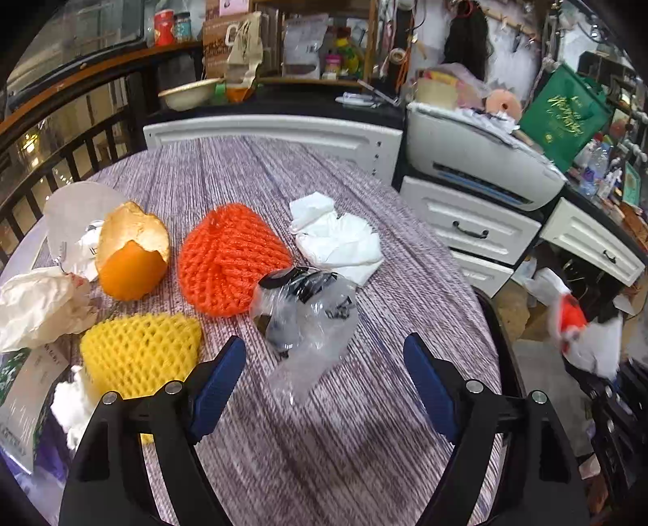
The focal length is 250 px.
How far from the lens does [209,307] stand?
5.70 inches

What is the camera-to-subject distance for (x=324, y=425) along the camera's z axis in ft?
0.40

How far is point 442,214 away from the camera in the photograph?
1.892 feet

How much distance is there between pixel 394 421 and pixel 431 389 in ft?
0.21

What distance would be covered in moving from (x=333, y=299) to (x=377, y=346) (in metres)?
0.06

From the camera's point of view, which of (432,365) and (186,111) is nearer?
(432,365)

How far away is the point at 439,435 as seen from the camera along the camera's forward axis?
0.384 feet

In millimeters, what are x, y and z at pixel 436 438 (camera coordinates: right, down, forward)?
(68, 102, 116)

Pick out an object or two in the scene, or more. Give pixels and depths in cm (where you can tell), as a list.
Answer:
- orange foam net (231, 259)
- orange peel (131, 255): 12.3 cm
- purple-grey cloth (324, 445): 11.5 cm
- packet (20, 384)
- yellow foam net (137, 352)

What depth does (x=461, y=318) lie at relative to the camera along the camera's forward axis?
0.17 m

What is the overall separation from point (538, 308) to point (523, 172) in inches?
29.60

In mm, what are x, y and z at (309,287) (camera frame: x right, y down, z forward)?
(-8, 8, 120)

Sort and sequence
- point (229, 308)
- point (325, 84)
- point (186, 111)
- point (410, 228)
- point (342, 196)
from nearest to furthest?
point (229, 308)
point (410, 228)
point (342, 196)
point (186, 111)
point (325, 84)

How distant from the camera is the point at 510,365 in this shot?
0.31 meters

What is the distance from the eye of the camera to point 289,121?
484mm

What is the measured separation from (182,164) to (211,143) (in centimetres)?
8.4

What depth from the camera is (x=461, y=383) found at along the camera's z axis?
0.07 m
